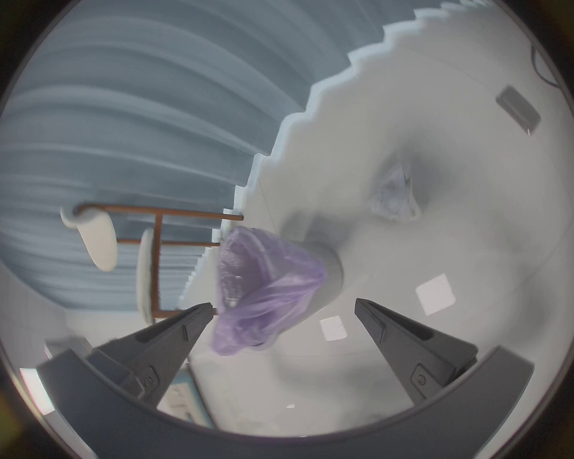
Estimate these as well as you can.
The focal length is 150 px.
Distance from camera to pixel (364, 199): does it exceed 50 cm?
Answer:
no
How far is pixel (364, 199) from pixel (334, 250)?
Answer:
Estimated: 15.1 cm.
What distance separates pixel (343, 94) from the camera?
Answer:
Roughly 39.3 cm.
